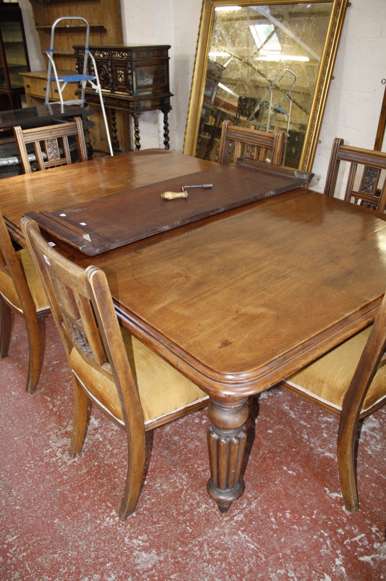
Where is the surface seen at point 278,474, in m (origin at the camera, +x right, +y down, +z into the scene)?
(0.29, 0.63, 1.50)

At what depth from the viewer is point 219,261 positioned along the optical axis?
1.32 meters

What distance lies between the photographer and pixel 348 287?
119cm

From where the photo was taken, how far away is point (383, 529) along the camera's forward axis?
4.33ft

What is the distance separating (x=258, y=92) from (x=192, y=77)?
686 millimetres

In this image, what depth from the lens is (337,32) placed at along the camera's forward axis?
2.69m

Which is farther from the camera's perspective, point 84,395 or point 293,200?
point 293,200

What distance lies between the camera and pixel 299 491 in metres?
1.44

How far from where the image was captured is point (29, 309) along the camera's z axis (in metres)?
1.71

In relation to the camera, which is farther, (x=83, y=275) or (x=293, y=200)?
(x=293, y=200)

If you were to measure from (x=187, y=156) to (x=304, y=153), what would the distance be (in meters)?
0.98

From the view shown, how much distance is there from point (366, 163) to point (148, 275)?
108 cm

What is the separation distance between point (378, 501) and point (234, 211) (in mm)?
1092

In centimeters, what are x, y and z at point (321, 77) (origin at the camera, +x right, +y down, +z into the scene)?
(81, -135, 279)

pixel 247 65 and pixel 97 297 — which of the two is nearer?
pixel 97 297

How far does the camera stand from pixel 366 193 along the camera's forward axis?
5.90ft

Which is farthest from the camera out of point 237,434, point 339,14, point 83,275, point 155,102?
point 155,102

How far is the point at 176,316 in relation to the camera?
1.08 meters

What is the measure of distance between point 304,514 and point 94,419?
841mm

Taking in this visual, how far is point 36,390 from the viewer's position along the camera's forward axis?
188 cm

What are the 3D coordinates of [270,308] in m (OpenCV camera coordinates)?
(0.19, 0.04, 1.10)

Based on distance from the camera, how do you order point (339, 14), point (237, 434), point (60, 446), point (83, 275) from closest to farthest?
point (83, 275)
point (237, 434)
point (60, 446)
point (339, 14)

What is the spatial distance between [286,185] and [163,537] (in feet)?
4.48
